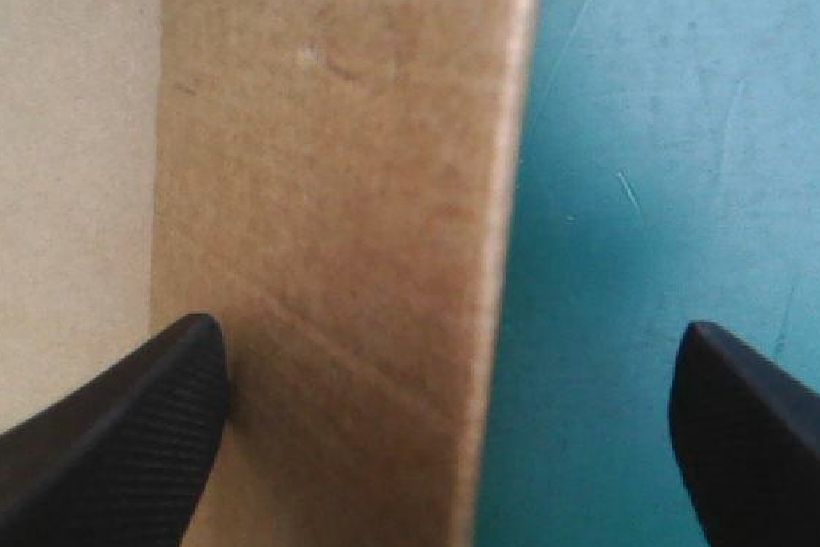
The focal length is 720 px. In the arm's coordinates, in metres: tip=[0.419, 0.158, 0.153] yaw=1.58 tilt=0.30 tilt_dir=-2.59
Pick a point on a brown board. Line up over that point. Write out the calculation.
Brown board: pixel (348, 3)
Going straight down, the gripper lands at: (449, 368)
Error right in the image ≈ -0.012 m
Error up in the image ≈ 0.058 m
Image right, in the arm's axes = (cos(yaw), sin(yaw)) = (cos(1.58), sin(1.58)) = (-0.009, 1.000)
Image up, in the arm's axes = (-sin(yaw), cos(yaw)) = (-1.000, -0.009)
Move = error right × image right + error up × image up = -0.012 × (-0.009, 1.000) + 0.058 × (-1.000, -0.009) = (-0.058, -0.013) m
Target = tip + move = (0.419, 0.158) + (-0.058, -0.013) = (0.361, 0.145) m
Distance to move = √((-0.058)² + (-0.013)²) = 0.059 m
Lined up before the move (within 0.02 m)? 0.059 ≥ 0.02, so no
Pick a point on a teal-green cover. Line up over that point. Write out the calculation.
Teal-green cover: pixel (716, 147)
Going straight down, the gripper lands at: (449, 368)
Error right in the image ≈ 0.055 m
Error up in the image ≈ 0.035 m
Image right, in the arm's axes = (cos(yaw), sin(yaw)) = (cos(1.58), sin(1.58)) = (-0.009, 1.000)
Image up, in the arm's axes = (-sin(yaw), cos(yaw)) = (-1.000, -0.009)
Move = error right × image right + error up × image up = 0.055 × (-0.009, 1.000) + 0.035 × (-1.000, -0.009) = (-0.035, 0.055) m
Target = tip + move = (0.419, 0.158) + (-0.035, 0.055) = (0.384, 0.213) m
Distance to move = √((-0.035)² + 0.055²) = 0.065 m
Lined up before the move (within 0.02 m)? 0.065 ≥ 0.02, so no
